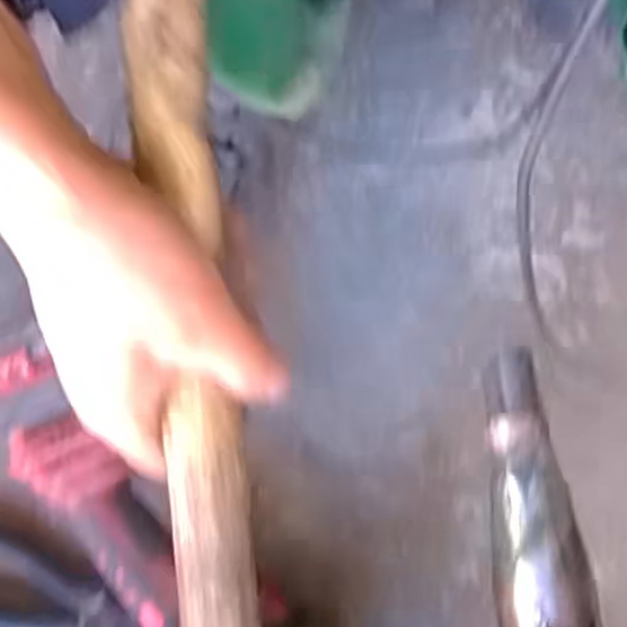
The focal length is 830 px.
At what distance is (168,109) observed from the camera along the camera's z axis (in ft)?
1.040

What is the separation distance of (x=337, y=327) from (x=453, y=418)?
9.1 cm

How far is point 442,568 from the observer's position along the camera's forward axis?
0.476 metres

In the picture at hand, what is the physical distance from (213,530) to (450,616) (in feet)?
0.721

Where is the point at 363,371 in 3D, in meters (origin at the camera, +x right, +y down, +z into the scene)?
(0.031, 0.037, 0.511)

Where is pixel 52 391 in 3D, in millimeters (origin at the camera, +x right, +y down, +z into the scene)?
(-136, 41, 428)

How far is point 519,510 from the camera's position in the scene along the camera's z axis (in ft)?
1.043

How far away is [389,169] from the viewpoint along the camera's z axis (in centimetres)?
55.2

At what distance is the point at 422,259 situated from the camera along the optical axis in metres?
0.537

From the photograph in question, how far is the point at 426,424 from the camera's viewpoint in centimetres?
50.2

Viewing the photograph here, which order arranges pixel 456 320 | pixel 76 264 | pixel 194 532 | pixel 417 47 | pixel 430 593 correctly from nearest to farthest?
pixel 76 264 → pixel 194 532 → pixel 430 593 → pixel 456 320 → pixel 417 47

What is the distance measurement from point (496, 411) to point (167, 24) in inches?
7.52

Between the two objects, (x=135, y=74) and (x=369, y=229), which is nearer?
(x=135, y=74)

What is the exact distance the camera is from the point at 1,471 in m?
0.484

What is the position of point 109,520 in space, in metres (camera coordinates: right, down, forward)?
(-0.108, 0.110, 0.430)

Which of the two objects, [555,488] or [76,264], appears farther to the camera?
[555,488]

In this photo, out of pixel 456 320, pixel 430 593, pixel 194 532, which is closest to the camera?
pixel 194 532

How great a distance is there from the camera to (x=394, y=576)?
0.477 m

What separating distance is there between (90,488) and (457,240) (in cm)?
27.5

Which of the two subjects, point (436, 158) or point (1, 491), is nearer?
point (1, 491)

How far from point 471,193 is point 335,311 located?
11.9cm

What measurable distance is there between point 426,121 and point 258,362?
30.9cm

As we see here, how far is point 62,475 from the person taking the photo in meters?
0.422
